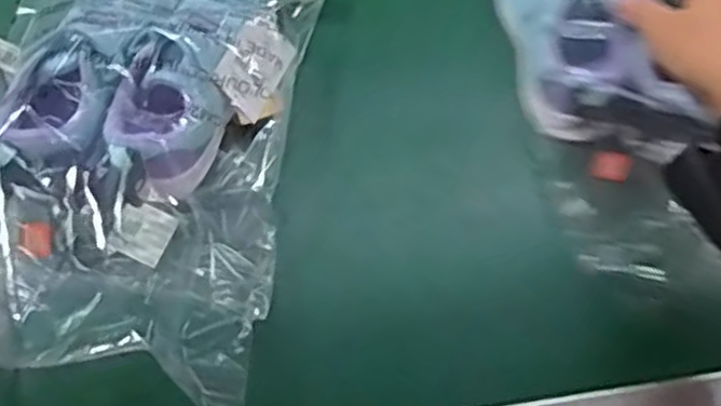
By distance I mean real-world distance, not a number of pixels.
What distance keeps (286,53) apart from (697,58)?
279 millimetres

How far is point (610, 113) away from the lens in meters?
0.516

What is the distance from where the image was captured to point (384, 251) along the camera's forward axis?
0.537m

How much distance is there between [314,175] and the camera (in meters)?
0.555

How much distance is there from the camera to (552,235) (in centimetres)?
54.0

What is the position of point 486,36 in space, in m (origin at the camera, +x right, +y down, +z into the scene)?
(0.102, -0.136, 0.613)

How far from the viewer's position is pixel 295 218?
1.765 feet

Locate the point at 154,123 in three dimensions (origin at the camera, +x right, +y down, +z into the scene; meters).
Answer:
(-0.132, -0.053, 0.497)

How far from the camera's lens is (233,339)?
0.472m

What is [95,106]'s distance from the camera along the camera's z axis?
0.500m

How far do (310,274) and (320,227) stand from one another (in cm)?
3.5

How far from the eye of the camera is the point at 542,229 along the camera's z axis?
54.3 cm

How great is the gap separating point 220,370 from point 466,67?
11.68 inches

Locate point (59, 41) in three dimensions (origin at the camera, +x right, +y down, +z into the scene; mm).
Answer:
(-201, -109, 508)

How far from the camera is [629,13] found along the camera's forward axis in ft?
1.681
